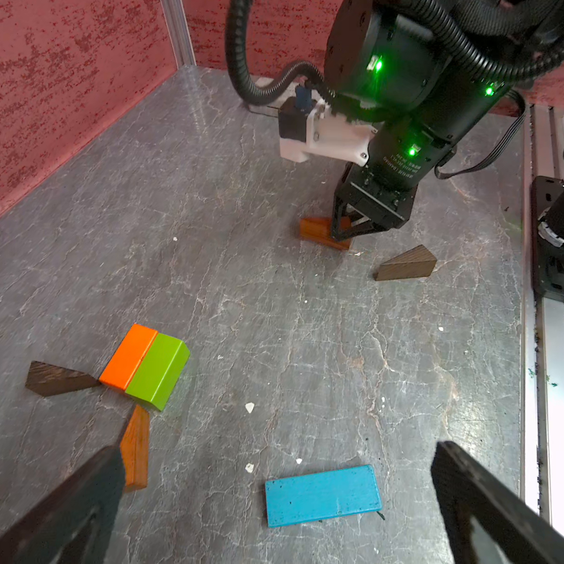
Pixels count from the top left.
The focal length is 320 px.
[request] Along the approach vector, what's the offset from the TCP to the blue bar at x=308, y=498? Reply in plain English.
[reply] The approach-axis offset between the TCP and the blue bar at x=308, y=498 is 9 cm.
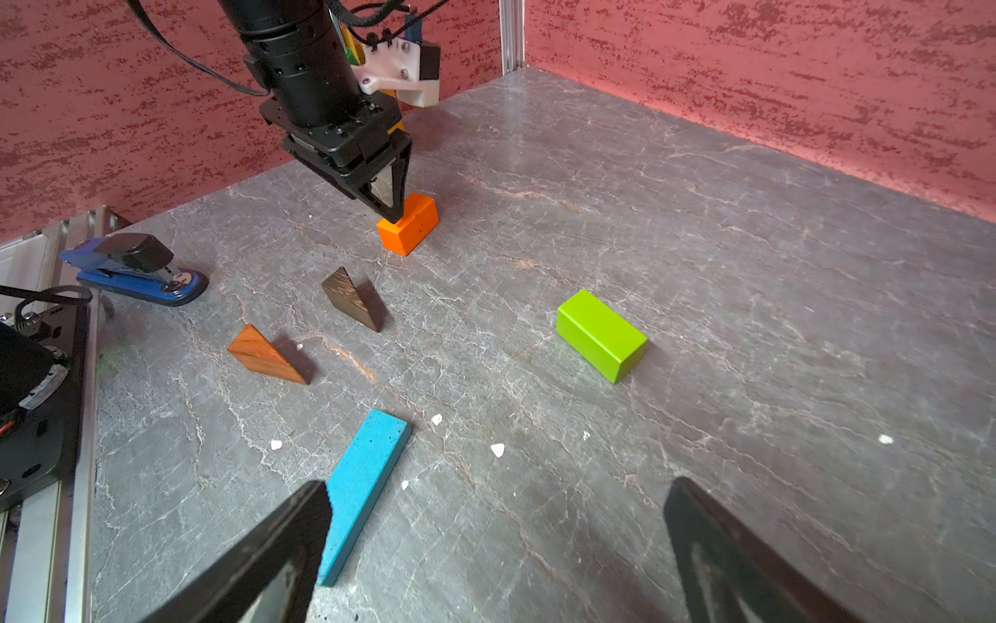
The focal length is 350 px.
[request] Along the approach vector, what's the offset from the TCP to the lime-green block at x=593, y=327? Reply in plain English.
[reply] The approach-axis offset between the TCP and the lime-green block at x=593, y=327 is 16 cm.
